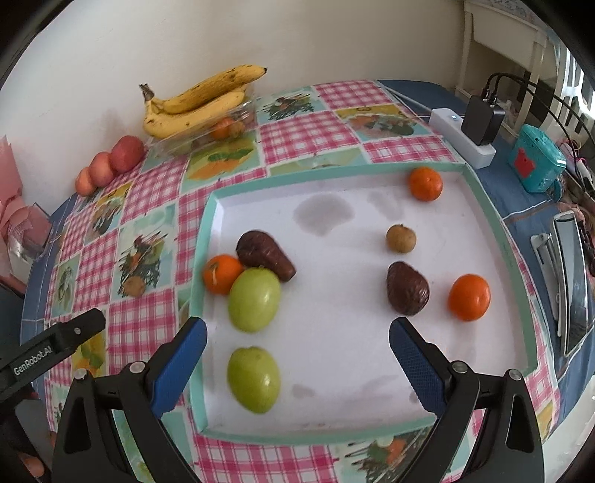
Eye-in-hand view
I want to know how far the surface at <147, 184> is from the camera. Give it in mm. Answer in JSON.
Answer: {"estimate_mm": 302}
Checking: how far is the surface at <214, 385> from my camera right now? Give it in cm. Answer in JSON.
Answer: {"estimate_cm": 16.1}
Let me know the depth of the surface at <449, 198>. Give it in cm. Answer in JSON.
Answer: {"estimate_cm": 20.6}
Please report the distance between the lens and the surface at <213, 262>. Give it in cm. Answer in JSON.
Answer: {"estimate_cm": 18.0}
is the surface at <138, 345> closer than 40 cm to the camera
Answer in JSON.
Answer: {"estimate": true}
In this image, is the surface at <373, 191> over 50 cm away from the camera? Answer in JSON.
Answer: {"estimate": false}
